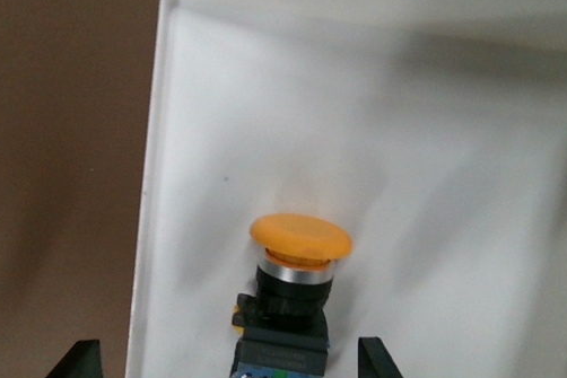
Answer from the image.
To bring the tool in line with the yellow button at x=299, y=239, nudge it right.
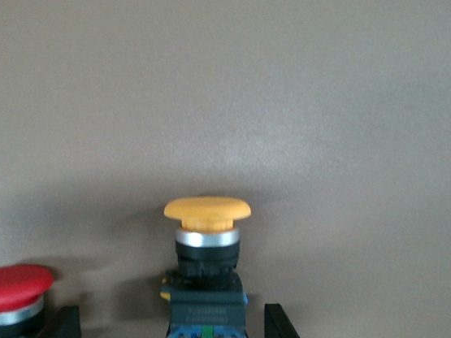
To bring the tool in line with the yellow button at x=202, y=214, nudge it right.
